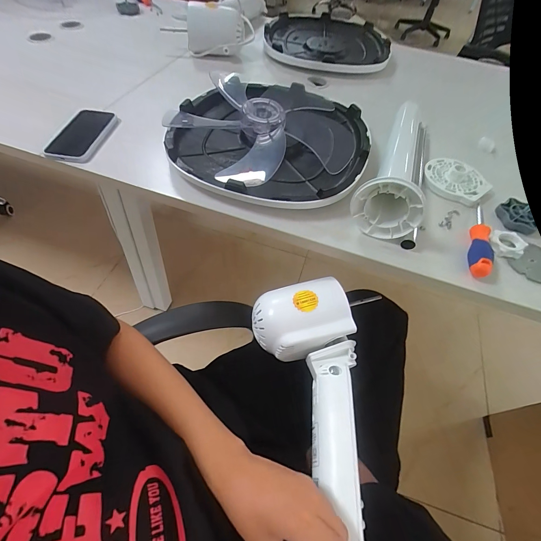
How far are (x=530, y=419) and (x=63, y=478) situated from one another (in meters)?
1.22

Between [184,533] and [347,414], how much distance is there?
8.58 inches

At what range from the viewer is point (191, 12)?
853 millimetres

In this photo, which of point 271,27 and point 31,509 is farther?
point 271,27

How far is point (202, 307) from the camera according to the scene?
1.705 feet

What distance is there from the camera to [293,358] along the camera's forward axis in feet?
1.54

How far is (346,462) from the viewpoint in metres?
0.35

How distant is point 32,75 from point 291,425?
4.075 ft

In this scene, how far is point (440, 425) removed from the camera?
1046 millimetres

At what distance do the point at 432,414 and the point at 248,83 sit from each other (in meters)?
1.23

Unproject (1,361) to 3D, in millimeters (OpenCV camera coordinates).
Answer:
(-188, 64, 203)

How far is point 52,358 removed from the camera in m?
0.24

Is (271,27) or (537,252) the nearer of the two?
(537,252)

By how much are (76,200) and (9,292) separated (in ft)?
5.47

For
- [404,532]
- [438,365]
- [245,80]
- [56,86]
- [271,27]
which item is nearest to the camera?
[404,532]

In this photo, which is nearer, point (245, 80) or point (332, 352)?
point (332, 352)

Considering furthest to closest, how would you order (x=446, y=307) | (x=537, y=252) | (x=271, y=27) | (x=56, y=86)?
1. (x=446, y=307)
2. (x=271, y=27)
3. (x=56, y=86)
4. (x=537, y=252)

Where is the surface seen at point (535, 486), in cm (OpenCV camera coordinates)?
(76.5, 62.3, 83.8)

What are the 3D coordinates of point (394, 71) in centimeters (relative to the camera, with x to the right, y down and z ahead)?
(36.9, -59.1, 86.4)

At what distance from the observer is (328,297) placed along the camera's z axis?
1.511 feet

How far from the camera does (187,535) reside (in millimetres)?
262

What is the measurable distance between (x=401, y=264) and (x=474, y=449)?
97.8cm

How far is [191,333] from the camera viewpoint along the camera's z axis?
493mm
